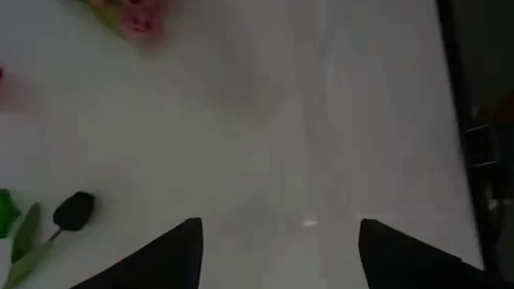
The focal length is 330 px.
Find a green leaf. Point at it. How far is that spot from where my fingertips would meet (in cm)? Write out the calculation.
Where the fingertips would meet: at (286, 237), depth ≈ 11.0 cm
Green leaf: at (30, 261), depth ≈ 38.4 cm
Forward = object depth - fingertip depth = 38.4 - 11.0 = 27.4 cm
Right of the fingertips ≈ -27.2 cm
Down from the fingertips ≈ 7.7 cm
Distance = √(forward² + right² + down²) = √(27.4² + (-27.2)² + 7.7²) = 39.4 cm
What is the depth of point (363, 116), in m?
0.408
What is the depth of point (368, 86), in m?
0.411
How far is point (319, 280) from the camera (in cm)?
39.8
